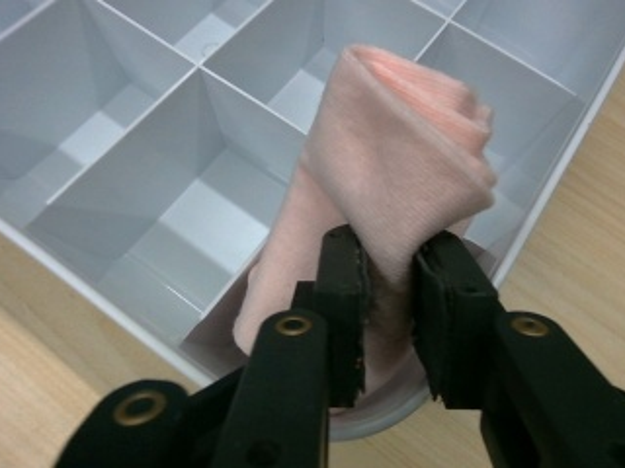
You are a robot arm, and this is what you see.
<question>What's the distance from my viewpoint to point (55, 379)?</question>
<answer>about 174 millimeters</answer>
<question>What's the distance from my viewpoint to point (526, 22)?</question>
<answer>about 215 millimeters</answer>
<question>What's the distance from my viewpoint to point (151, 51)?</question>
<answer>about 173 millimeters</answer>
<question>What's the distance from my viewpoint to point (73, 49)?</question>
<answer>about 184 millimeters</answer>
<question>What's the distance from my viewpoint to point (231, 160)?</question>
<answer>about 206 millimeters</answer>
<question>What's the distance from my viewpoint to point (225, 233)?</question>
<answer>about 194 millimeters</answer>
